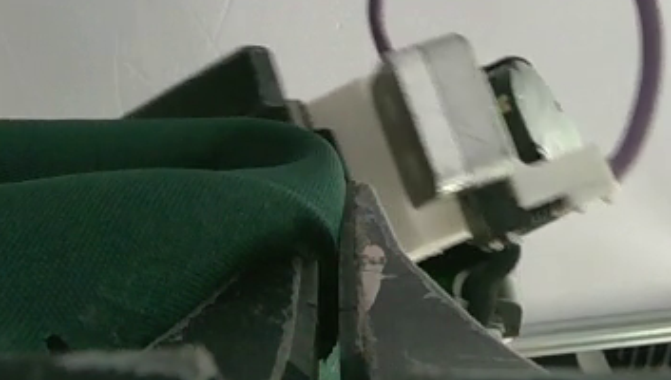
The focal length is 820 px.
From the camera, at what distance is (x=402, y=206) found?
26.0 cm

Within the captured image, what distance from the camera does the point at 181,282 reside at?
0.109m

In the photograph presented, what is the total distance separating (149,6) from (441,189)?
0.624 meters

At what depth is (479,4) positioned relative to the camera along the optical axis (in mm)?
804

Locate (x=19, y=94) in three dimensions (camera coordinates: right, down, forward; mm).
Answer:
(-322, -98, 832)

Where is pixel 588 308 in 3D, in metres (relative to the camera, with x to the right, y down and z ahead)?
(0.337, 0.156, 1.119)

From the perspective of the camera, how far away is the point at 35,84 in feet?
2.713

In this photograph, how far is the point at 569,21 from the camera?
0.824 metres

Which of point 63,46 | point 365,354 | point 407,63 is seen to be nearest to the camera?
point 365,354

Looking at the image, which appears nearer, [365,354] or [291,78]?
[365,354]

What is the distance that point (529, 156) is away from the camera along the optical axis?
241mm

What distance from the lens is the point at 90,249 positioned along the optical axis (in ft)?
0.361

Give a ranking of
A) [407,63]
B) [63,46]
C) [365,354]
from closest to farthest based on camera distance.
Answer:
[365,354] < [407,63] < [63,46]

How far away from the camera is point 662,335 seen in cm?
112.9

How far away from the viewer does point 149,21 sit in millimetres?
794

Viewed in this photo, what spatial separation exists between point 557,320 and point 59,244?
3.550 feet

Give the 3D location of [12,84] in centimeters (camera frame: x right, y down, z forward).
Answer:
(-32.7, -10.7, 82.4)

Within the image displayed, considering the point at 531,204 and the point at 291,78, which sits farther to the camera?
the point at 291,78

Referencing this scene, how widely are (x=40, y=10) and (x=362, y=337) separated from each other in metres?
0.773

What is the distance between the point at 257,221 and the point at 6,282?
3.3 centimetres

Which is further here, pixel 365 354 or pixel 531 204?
pixel 531 204

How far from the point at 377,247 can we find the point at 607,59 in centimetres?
81.4

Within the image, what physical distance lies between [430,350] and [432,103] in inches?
5.91
